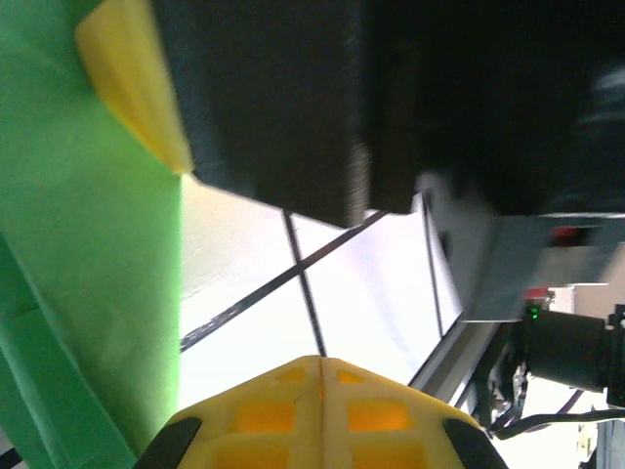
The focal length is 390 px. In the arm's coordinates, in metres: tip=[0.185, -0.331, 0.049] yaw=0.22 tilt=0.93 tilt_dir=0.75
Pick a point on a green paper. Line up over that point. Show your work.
Green paper: pixel (90, 205)
Going straight down, the gripper lands at: (218, 343)
Error right in the picture ≈ -0.036 m
Error up in the picture ≈ 0.042 m
Picture right, in the arm's axes = (cos(yaw), sin(yaw)) = (cos(0.22), sin(0.22)) = (0.976, 0.218)
Picture up, in the arm's axes = (-sin(yaw), cos(yaw)) = (-0.218, 0.976)
Move = error right × picture right + error up × picture up = -0.036 × (0.976, 0.218) + 0.042 × (-0.218, 0.976) = (-0.044, 0.033) m
New position = tip + move = (0.185, -0.331) + (-0.044, 0.033) = (0.141, -0.298) m
Length of the move = √((-0.044)² + 0.033²) = 0.055 m
Lined up already (within 0.02 m)? 0.055 ≥ 0.02, so no
